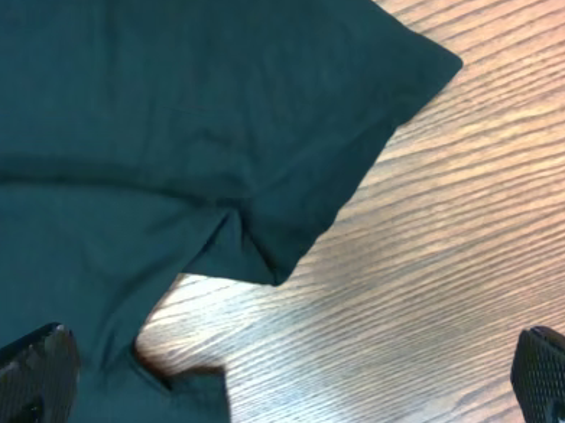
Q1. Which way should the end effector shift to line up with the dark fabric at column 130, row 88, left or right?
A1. Left

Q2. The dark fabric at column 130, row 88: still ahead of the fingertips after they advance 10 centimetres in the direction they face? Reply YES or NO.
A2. YES

